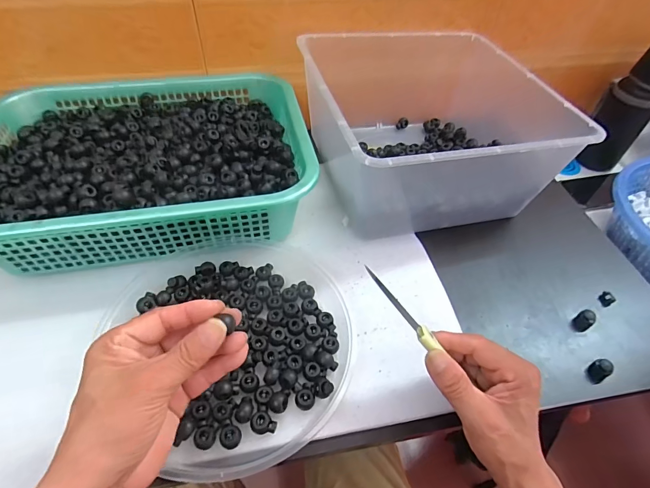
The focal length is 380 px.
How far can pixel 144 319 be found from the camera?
263 mm

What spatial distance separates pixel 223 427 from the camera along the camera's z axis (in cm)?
32.2

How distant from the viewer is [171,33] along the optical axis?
0.51 meters

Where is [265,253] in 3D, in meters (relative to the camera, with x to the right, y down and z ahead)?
(-0.071, 0.011, 0.455)

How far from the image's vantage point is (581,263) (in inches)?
18.34

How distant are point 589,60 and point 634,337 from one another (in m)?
0.52

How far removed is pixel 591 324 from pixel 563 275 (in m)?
0.07

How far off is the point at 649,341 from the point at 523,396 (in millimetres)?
238

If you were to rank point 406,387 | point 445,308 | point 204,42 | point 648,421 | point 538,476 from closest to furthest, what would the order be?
point 538,476
point 406,387
point 445,308
point 204,42
point 648,421

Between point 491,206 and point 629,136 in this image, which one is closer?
point 491,206

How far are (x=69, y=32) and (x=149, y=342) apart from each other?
45.2cm

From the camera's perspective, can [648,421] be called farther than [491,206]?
Yes

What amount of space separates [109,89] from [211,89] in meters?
0.14

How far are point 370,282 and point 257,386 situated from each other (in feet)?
0.55

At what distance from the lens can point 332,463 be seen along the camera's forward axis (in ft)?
1.73

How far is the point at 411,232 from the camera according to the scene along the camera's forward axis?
0.49 m

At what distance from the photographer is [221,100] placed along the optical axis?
1.847 ft

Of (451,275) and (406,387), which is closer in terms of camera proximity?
(406,387)

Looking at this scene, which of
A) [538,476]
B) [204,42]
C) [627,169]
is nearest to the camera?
[538,476]

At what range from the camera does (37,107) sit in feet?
1.70

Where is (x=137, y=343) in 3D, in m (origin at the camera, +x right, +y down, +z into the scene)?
(-0.128, 0.068, 0.260)

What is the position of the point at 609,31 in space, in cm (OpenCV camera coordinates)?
(48.3, -36.1, 64.6)

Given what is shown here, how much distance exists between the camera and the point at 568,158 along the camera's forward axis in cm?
44.7
